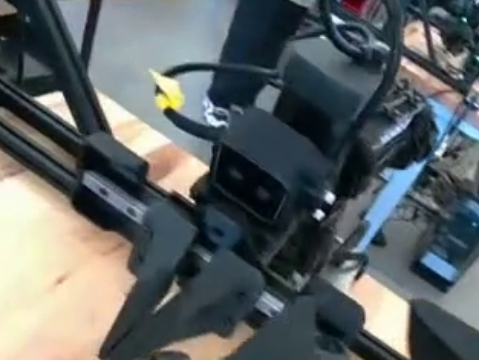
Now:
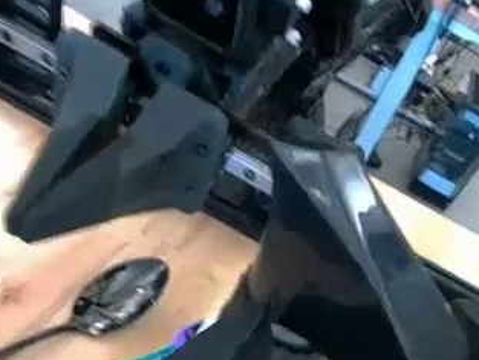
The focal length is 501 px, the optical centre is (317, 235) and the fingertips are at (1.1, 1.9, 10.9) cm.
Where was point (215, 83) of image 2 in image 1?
[255, 244]
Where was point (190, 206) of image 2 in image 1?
[225, 330]
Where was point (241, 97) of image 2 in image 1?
[273, 251]
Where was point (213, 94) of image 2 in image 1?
[254, 251]
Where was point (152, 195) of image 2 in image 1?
[200, 325]
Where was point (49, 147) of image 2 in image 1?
[132, 297]
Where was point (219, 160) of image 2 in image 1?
[252, 301]
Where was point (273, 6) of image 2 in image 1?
[306, 196]
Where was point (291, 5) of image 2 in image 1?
[320, 198]
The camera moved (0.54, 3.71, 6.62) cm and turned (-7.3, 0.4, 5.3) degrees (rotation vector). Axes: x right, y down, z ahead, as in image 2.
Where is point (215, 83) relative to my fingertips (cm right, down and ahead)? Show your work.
In image 1: (255, 244)
Lens distortion: small
Corrected for the turn = (255, 244) rotated by (7.3, -0.4, -5.3) degrees = (249, 186)
Parallax in y = 186 - 83 = 103 px
Pixels from centre = 186 - 235 = -49 px
Depth = (focal length × move down - pixels from centre × move ahead) / parallax = (501 × 3.71 - (-49) × 6.62) / 103 = (1858.71 - (-324.38)) / 103 = 2183.09 / 103 = 21.2 cm
Right of the camera = (x - centre x) × depth / focal length = (215 - 317) × 21.2 / 501 = -4.3 cm
Down from the camera = (y - centre y) × depth / focal length = (83 - 235) × 21.2 / 501 = -6.4 cm
Offset = (right, down, depth) - fingertips = (-4.3, -6.4, 21.2) - (1.1, 1.9, 10.9) = (-5.4, -8.3, 10.3) cm
Between the fingers? no
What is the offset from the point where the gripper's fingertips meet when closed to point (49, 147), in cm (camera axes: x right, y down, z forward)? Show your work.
In image 1: (132, 297)
Lens distortion: small
Corrected for the turn = (132, 297) rotated by (7.3, -0.4, -5.3) degrees = (133, 250)
Parallax in y = 250 - 147 = 103 px
Pixels from centre = 250 - 235 = 15 px
Depth = (focal length × move down - pixels from centre × move ahead) / parallax = (501 × 3.71 - 15 × 6.62) / 103 = (1858.71 - 99.3) / 103 = 1759.41 / 103 = 17.1 cm
Right of the camera = (x - centre x) × depth / focal length = (49 - 317) × 17.1 / 501 = -9.1 cm
Down from the camera = (y - centre y) × depth / focal length = (147 - 235) × 17.1 / 501 = -3.0 cm
Offset = (right, down, depth) - fingertips = (-9.1, -3.0, 17.1) - (1.1, 1.9, 10.9) = (-10.2, -4.9, 6.2) cm
Between the fingers? no
